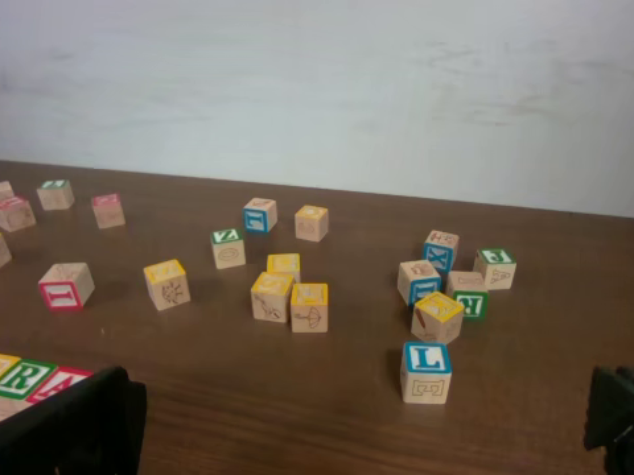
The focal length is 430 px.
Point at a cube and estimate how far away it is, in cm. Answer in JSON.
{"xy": [311, 297], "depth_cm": 36.2}
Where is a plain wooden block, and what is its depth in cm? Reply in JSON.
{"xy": [272, 285], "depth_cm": 37.4}
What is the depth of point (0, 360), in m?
0.291
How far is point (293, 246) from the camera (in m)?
0.498
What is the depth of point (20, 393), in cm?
26.8
